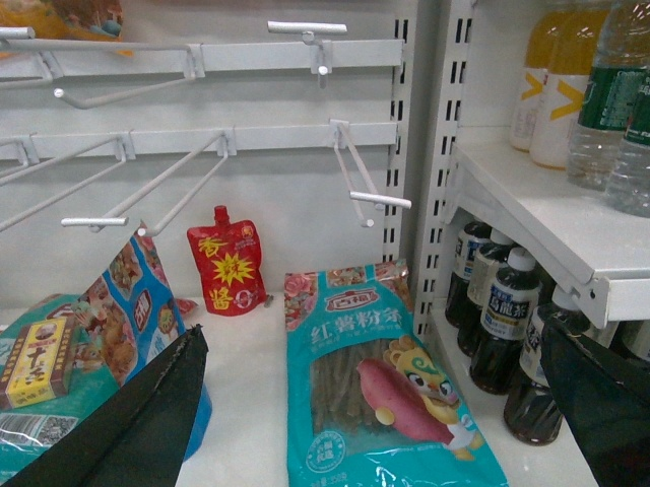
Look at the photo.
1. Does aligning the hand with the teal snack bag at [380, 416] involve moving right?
yep
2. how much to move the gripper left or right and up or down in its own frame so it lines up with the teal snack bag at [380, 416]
right 0.04 meters, down 0.29 meters
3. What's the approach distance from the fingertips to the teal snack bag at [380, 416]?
0.20 meters
